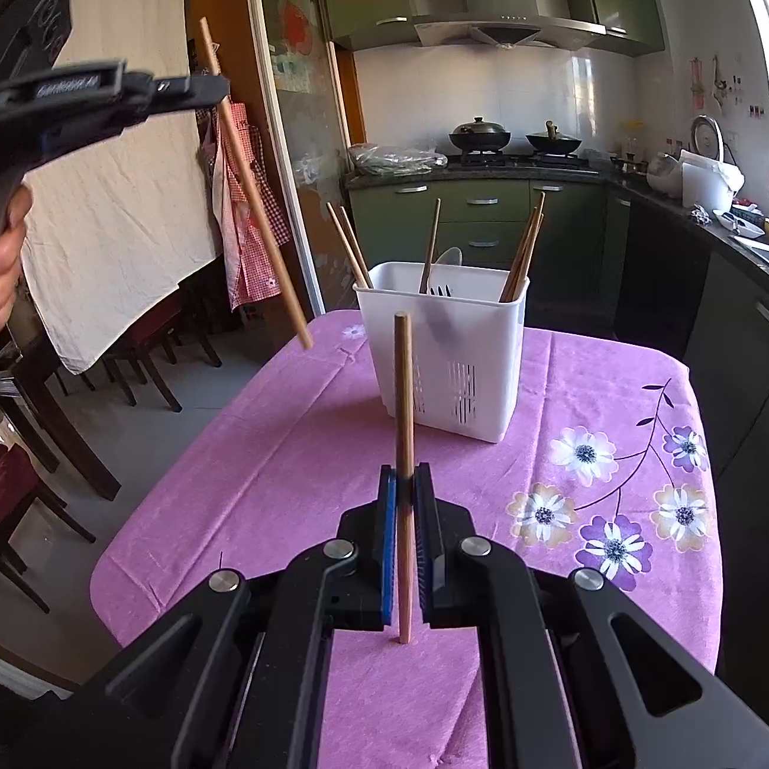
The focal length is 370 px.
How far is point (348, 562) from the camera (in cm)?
7.7
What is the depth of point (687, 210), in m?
0.829
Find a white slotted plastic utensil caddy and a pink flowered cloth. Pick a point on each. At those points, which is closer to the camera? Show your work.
White slotted plastic utensil caddy: pixel (449, 349), depth: about 29.6 cm
Pink flowered cloth: pixel (296, 450), depth: about 38.0 cm
Depths: 29.6 < 38.0
Closer: white slotted plastic utensil caddy
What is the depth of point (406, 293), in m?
0.280
